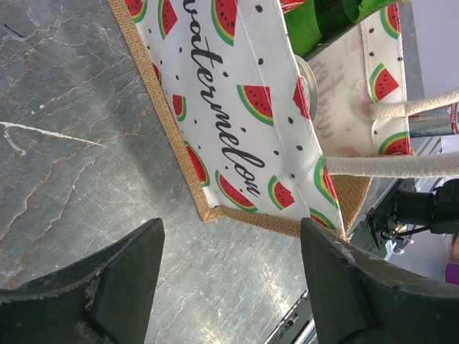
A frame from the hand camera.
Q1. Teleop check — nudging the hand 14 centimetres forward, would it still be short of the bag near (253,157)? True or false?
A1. false

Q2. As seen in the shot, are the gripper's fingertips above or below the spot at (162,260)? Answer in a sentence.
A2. In the shot, the gripper's fingertips are above the spot at (162,260).

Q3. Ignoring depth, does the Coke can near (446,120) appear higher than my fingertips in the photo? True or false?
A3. True.

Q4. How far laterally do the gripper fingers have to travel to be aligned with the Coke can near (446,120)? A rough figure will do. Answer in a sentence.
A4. With respect to the gripper tips, the lateral displacement of the Coke can near (446,120) is 31 centimetres right.

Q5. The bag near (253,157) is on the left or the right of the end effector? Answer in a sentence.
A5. With the gripper as reference, the bag near (253,157) sits to the right.

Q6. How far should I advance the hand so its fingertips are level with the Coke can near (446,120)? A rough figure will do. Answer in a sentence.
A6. The along-axis distance from the fingertips to the Coke can near (446,120) works out to 26 centimetres.

